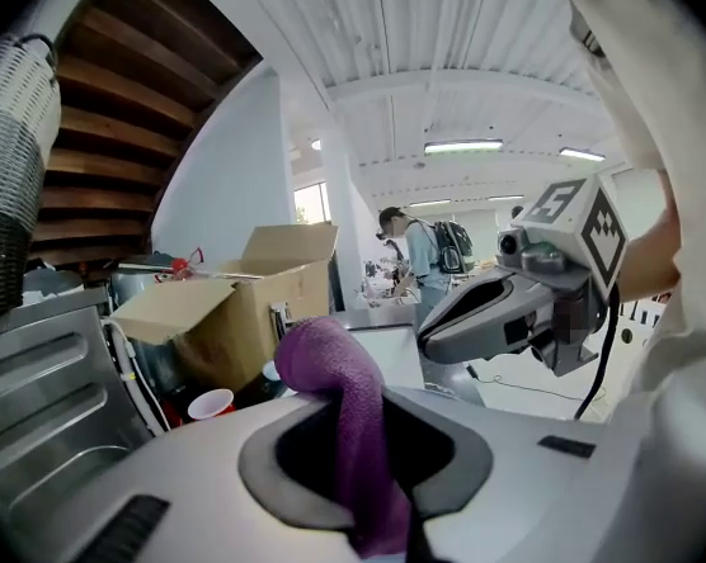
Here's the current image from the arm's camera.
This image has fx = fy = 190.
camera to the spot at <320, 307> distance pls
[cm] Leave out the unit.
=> 85.4
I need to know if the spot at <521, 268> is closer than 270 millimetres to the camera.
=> Yes.
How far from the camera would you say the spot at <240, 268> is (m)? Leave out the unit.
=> 1.027
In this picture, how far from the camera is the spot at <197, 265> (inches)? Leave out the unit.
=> 26.1
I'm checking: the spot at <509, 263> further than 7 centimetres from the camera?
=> Yes.
